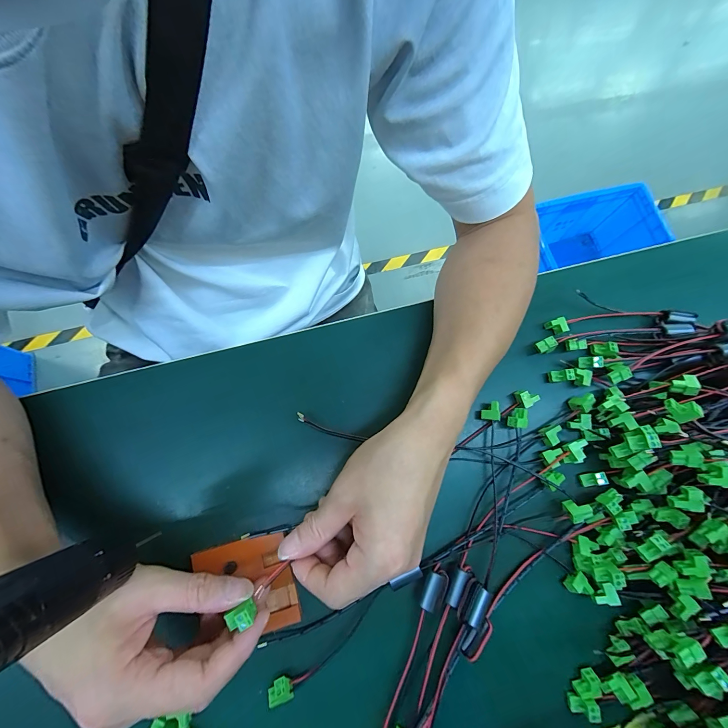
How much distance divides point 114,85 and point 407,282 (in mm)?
1111

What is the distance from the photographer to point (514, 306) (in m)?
0.27

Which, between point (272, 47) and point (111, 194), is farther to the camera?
point (111, 194)

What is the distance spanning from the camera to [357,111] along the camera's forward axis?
197 mm

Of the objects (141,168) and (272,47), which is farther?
(141,168)

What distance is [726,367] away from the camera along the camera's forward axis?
0.30 metres

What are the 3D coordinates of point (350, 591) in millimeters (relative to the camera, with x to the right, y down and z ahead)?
(-8, 138, 195)

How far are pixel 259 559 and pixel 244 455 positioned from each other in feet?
0.29

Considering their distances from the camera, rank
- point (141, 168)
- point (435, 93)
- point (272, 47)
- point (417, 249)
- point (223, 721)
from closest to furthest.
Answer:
point (272, 47) < point (141, 168) < point (435, 93) < point (223, 721) < point (417, 249)

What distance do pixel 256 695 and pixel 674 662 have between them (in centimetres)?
32.0

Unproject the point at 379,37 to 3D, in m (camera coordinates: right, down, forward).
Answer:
(0.009, -0.179, 0.177)

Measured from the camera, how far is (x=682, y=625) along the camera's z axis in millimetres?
252

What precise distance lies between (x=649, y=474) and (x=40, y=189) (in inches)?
18.08

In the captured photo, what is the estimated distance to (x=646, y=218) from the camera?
1.06m

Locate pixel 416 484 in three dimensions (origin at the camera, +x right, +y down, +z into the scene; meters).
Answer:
(0.034, 0.077, 0.206)

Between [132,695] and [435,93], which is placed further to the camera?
[435,93]

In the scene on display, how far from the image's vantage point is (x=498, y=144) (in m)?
0.24

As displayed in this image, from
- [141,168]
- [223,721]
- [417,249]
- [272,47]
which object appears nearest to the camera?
[272,47]

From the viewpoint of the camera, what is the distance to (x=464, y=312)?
0.858 feet

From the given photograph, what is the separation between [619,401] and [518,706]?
26.3 centimetres

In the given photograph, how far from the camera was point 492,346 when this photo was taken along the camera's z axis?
250 millimetres

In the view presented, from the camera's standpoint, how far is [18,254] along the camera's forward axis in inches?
8.13

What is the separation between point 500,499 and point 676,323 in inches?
9.98
